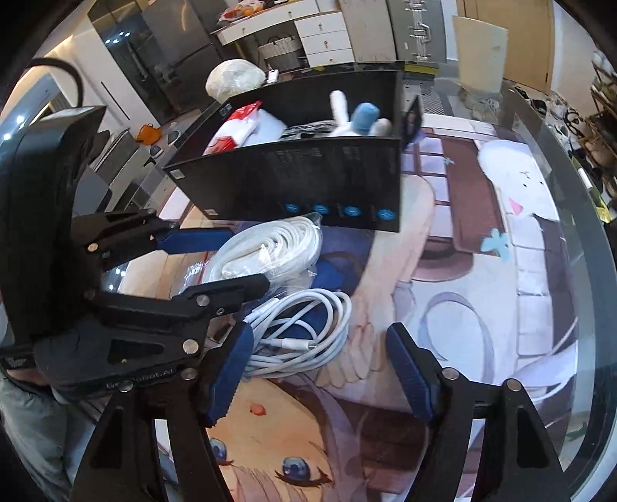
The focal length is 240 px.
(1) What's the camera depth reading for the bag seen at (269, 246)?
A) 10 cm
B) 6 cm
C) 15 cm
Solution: C
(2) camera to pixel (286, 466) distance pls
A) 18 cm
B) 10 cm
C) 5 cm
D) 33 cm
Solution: B
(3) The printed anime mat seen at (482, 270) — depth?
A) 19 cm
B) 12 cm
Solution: B
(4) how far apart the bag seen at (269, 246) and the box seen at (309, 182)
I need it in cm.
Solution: 5 cm
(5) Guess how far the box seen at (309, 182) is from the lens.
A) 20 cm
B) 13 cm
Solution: B
